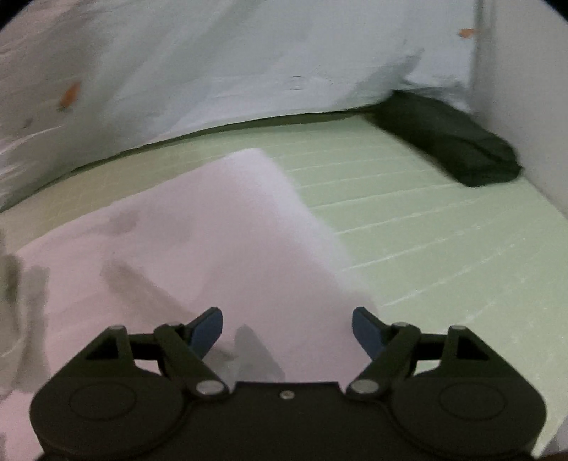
Which would the camera see as farther away: pixel (222, 64) or the mat at (443, 248)?
Answer: pixel (222, 64)
distance from camera to the dark folded garment at (451, 141)? A rough figure will do. Say it as you would aloud.
Answer: three hundred sixty-five millimetres
Depth estimate for pixel (236, 304), please. A rough figure will do. Say it as you would aloud.
Answer: two hundred twenty-four millimetres
Which of pixel (322, 298) or pixel (245, 256) is the shorter distance from the camera?
Answer: pixel (322, 298)
Where along the depth axis is pixel (489, 312), counting from the camera? A rough figure will do. Say it as you would aloud.
Answer: one hundred ninety-six millimetres
So how far away from us is pixel (389, 117) in this picture? A rough figure will do. Say it as you would aloud.
Answer: four hundred seventy-five millimetres
Depth to pixel (252, 249), please. A rough figure will do. Say it as you would aloud.
Answer: two hundred sixty-five millimetres
